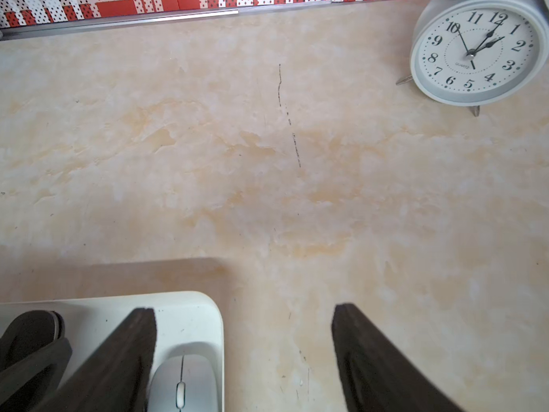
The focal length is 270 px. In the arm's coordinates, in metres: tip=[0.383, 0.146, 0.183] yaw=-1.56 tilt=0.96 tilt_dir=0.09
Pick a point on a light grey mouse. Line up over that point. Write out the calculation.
Light grey mouse: pixel (183, 384)
Going straight down, the gripper lands at: (259, 328)
Offset right in the image ~ -0.060 m
Offset up in the image ~ -0.037 m
Image right, in the arm's axes = (cos(yaw), sin(yaw)) = (cos(-1.56), sin(-1.56)) = (0.011, -1.000)
Image up, in the arm's axes = (-sin(yaw), cos(yaw)) = (1.000, 0.011)
Move = offset right * image right + offset up * image up = -0.060 * (0.011, -1.000) + (-0.037) * (1.000, 0.011) = (-0.038, 0.060) m
Goal = tip + move = (0.383, 0.146) + (-0.038, 0.060) = (0.345, 0.206) m
Length of the move = sqrt((-0.038)**2 + 0.060**2) = 0.071 m
Lined up already (within 0.02 m)? 0.071 >= 0.02, so no
